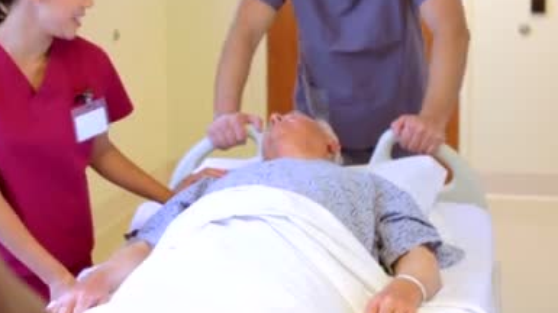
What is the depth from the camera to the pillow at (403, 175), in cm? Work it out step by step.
Edge pixels: (360, 165), (430, 213)
Physical size across the view ≈ 18.9 cm
Size in the image = √((430 − 360)² + (213 − 165)²) = 85 px
Focal length ≈ 1140 px
Distance = focal length × physical size ÷ size in the image = 1140 × 18.9 ÷ 85 = 253.5 cm
